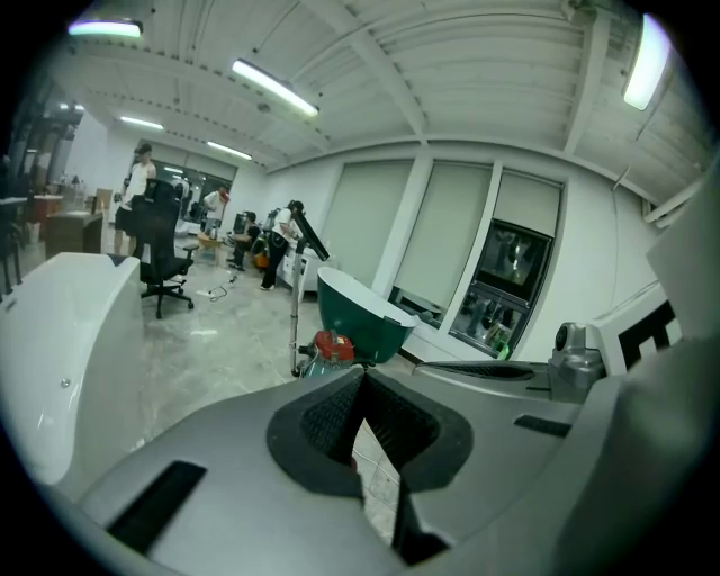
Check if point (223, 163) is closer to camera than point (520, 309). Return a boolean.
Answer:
false
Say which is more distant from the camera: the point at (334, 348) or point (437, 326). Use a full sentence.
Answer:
Comparing the point at (334, 348) with point (437, 326), the object at greater depth is point (437, 326).
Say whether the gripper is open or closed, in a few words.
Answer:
Slightly open, nearly closed.
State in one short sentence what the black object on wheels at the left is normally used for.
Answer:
It is an office chair, used for sitting on.
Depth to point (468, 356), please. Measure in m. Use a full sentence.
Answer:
Relative to the camera, point (468, 356) sits at a depth of 1.53 m.
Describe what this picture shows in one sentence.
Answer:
A fisheye view over a grey gripper shows a bright white room with several people, a black office chair, a dark green bathtub-like basin and tall windows with blinds.
